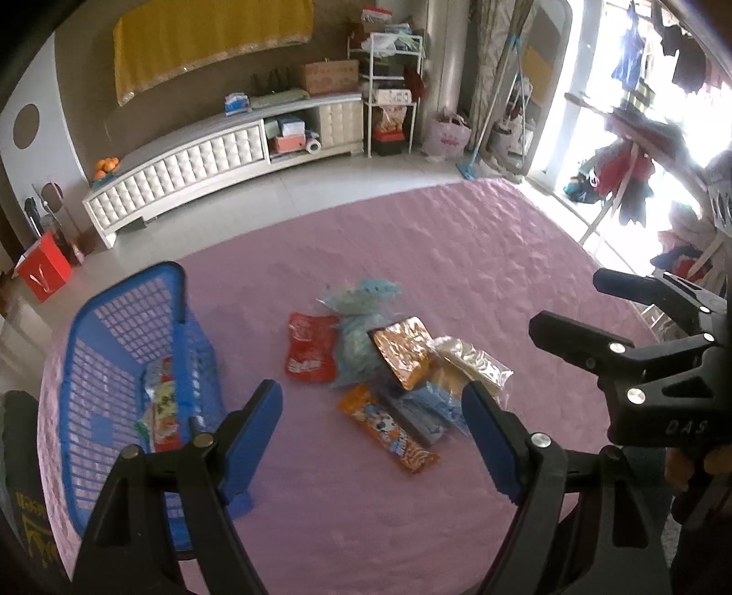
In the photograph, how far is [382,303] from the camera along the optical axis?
293 mm

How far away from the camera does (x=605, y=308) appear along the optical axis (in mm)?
350

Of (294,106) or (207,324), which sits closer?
(207,324)

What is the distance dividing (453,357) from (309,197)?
1.198 metres

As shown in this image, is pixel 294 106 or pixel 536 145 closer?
pixel 294 106

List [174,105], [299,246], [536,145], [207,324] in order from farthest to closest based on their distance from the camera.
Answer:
[536,145]
[174,105]
[299,246]
[207,324]

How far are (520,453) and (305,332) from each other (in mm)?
277

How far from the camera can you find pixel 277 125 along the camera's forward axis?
120.2 centimetres

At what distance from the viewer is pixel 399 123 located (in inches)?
55.07

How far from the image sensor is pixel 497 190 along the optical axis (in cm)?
53.4

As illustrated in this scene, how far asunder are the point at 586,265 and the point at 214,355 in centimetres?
61.6

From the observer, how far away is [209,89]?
3.348ft

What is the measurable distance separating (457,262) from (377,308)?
0.562ft

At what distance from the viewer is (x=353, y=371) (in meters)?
0.273

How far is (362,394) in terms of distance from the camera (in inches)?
10.29

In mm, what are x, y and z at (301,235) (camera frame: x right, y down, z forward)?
(-110, -112, 426)

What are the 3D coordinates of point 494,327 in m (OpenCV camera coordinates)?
(0.156, 0.027, 0.330)

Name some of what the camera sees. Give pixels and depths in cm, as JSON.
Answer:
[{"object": "blue basket", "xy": [133, 302], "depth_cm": 22.3}, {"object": "long orange packet", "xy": [387, 428], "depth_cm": 23.7}, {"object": "pink cloth", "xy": [458, 256], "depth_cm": 40.3}]
